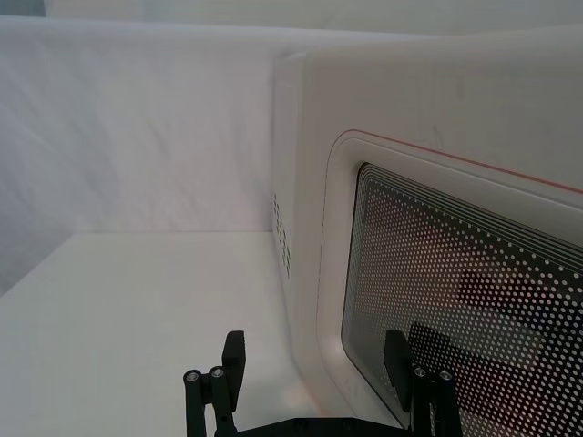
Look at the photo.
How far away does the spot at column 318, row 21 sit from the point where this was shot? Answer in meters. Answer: 0.57 m
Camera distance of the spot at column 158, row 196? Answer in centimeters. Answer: 55 cm
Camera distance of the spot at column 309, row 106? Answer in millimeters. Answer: 220 mm
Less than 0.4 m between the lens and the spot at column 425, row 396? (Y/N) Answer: Y
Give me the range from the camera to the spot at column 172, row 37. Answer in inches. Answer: 18 in
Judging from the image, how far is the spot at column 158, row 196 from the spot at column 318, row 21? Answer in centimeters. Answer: 37 cm
